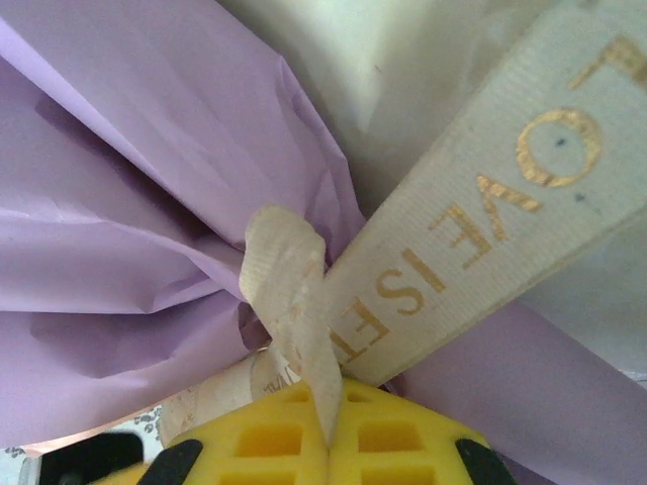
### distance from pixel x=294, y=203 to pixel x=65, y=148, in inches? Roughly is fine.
Around 2 inches

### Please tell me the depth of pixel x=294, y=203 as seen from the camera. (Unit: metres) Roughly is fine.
Around 0.09 metres

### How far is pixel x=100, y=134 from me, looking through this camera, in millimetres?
Around 73 millimetres

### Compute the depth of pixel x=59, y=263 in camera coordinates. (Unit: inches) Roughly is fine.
Around 4 inches

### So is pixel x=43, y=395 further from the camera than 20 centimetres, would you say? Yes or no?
No

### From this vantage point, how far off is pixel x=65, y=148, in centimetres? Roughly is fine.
Around 7 centimetres

